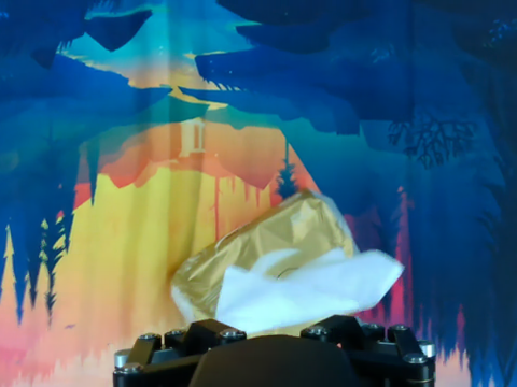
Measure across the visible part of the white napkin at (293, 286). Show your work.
Physical span: about 12.2 cm
Opposite edges: (219, 302), (400, 264)
Span in the image = sqrt((400 - 219)^2 + (302 - 264)^2) = 185 px
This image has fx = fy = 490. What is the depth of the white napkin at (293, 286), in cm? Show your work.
Depth = focal length * physical span / span in the image = 490 * 12.2 / 185 = 32.3 cm
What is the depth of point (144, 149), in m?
0.390
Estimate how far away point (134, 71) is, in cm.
39.1
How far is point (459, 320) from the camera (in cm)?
41.0
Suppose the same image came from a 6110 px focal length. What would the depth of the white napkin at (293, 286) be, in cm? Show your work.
Depth = focal length * physical span / span in the image = 6110 * 12.2 / 185 = 402.9 cm
